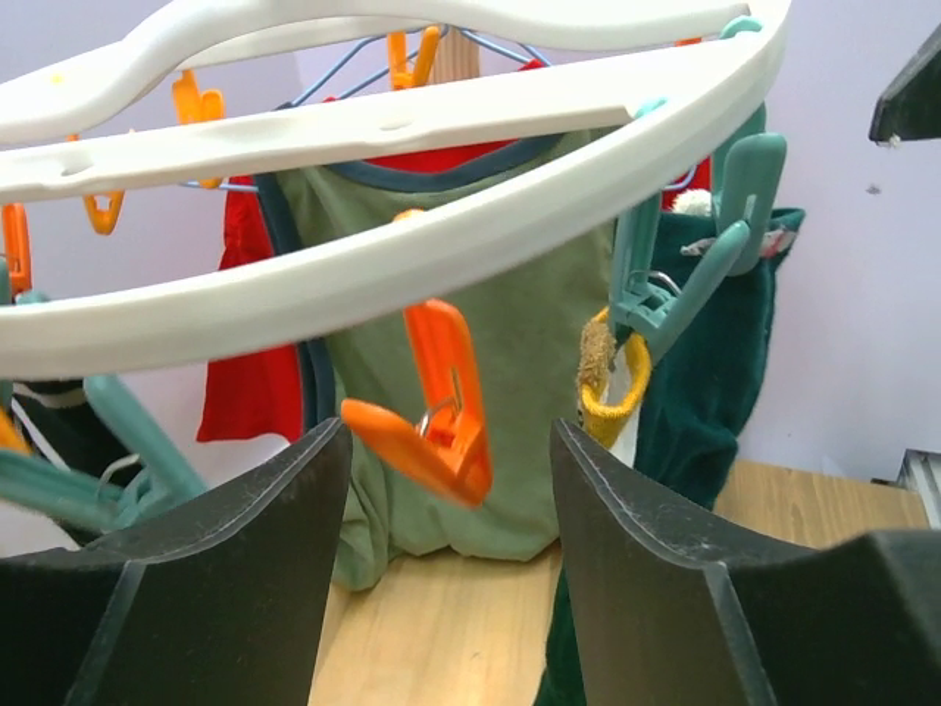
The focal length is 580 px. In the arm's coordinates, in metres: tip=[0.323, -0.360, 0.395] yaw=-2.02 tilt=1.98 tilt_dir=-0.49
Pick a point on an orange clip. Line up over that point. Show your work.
Orange clip: at (443, 394)
Spot straight below the gripper: (449, 432)
Gap right in the image ≈ 0.000 m
Gap up in the image ≈ -0.003 m
Image right, in the arm's axes = (cos(yaw), sin(yaw)) = (cos(-2.02), sin(-2.02)) = (-0.434, -0.901)
Image up, in the arm's axes = (-sin(yaw), cos(yaw)) = (0.901, -0.434)
Move = gap right · image right + gap up · image up = 0.000 · (-0.434, -0.901) + (-0.003) · (0.901, -0.434) = (-0.003, 0.001) m
Target = tip + move = (0.323, -0.360) + (-0.003, 0.001) = (0.320, -0.359) m
Distance to move = √((-0.003)² + 0.001²) = 0.003 m
Lined up to begin with (within 0.02 m)? 0.003 < 0.02, so yes
